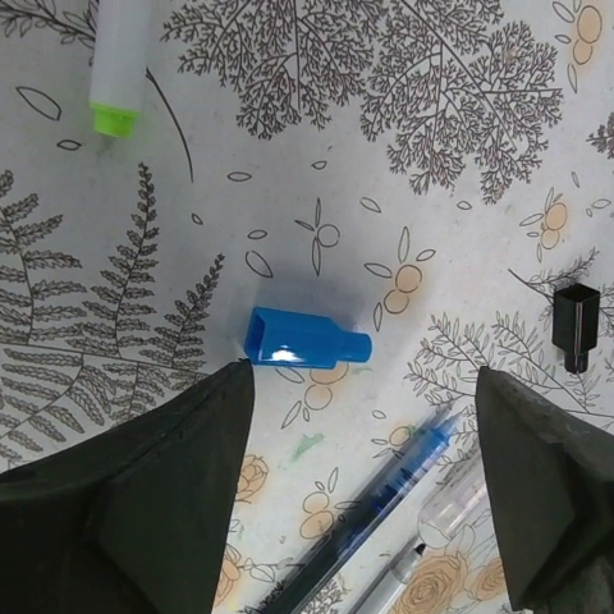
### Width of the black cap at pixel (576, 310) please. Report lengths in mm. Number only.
15

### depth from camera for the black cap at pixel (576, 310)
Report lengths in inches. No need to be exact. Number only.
8

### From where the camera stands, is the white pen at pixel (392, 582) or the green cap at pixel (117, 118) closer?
green cap

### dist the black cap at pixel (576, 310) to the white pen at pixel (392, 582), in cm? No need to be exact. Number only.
13

